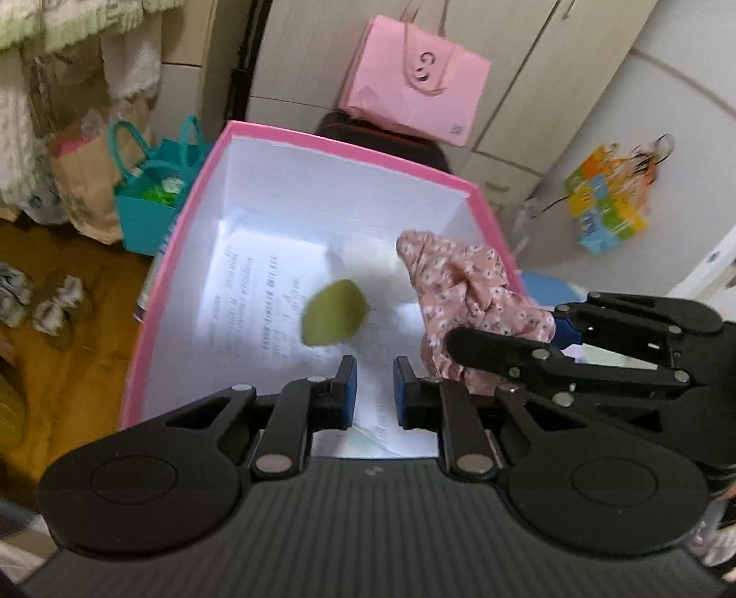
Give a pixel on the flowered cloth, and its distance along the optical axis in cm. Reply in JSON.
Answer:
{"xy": [465, 295], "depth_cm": 14.7}

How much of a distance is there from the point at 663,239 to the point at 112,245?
167.0cm

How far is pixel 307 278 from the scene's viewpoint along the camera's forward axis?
0.944 feet

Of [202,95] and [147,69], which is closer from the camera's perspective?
[147,69]

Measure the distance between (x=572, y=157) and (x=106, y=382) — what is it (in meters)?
1.65

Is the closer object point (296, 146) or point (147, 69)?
point (296, 146)

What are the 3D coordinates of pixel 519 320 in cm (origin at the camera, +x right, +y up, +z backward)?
(6.3, -1.6, -13.7)

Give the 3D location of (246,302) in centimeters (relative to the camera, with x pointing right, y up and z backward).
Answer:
(-9.7, -1.5, -25.3)

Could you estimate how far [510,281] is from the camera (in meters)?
0.22

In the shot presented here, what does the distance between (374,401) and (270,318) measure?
0.10 m

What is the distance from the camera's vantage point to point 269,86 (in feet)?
2.52

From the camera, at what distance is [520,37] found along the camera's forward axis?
70.4 centimetres

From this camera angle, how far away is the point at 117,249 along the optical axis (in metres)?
0.92

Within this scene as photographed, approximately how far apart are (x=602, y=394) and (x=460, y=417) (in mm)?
59

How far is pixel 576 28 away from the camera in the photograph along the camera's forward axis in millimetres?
661

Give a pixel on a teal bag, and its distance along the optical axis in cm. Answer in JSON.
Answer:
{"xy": [147, 216], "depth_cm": 66.5}

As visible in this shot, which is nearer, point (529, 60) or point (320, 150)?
point (320, 150)

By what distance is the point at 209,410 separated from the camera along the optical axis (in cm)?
8.5

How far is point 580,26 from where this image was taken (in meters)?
0.65
